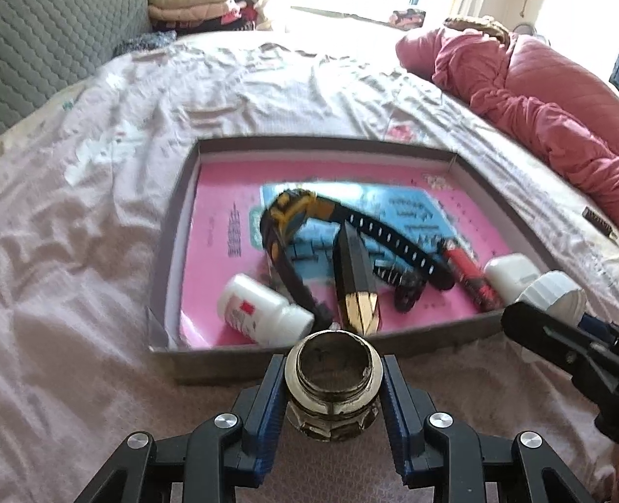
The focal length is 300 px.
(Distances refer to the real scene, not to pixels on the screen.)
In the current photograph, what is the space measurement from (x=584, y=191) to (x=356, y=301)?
2.525ft

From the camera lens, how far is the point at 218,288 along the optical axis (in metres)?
0.180

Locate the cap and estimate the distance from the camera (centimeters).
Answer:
[555,292], 10.3 centimeters

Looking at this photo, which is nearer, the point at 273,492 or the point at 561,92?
the point at 273,492

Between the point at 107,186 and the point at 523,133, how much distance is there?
2.898 feet

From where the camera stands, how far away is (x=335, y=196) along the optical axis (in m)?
0.268

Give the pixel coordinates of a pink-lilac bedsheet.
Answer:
[58,263]

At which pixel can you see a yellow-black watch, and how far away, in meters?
[293,214], 0.190 meters

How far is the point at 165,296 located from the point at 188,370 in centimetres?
4.8

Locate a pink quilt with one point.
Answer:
(562, 111)

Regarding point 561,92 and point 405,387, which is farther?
point 561,92

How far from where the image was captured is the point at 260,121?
1.280 ft

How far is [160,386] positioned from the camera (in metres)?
0.130

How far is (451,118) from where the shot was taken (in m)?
0.556

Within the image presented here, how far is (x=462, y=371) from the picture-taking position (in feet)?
0.533

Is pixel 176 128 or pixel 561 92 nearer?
pixel 176 128

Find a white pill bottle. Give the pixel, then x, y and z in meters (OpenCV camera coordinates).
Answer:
(263, 312), at (-0.022, 0.029, 0.143)

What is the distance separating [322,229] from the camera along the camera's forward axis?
231 mm

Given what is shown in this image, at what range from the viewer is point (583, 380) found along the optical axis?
7.1 centimetres

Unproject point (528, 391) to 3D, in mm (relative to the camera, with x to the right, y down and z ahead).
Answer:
(152, 94, 152)

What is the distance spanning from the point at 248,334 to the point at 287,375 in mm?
49

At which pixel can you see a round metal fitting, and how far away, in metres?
[333, 380], 0.100 metres

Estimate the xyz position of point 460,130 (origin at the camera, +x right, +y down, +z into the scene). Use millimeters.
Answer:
(290, -250, 513)
